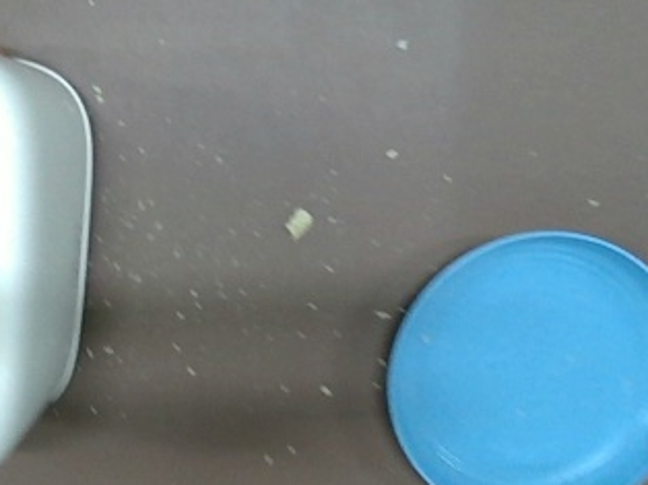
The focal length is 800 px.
### i need the depth for point (141, 275)
In cm, please.
I'd estimate 52.5 cm.

### What's the depth of point (450, 236) in this frame? In cm, please.
Its depth is about 54.6 cm.

### How far does point (252, 263) lie from the point of view of this shot? In cm, please.
The camera is 53.3 cm from point (252, 263).

### Could you estimate how far point (362, 112) is from the camera? In cm, please.
52.9 cm or so.

### Checking: how far is point (450, 236) from point (141, 275)? In cm, please.
Somewhere around 20.7 cm.

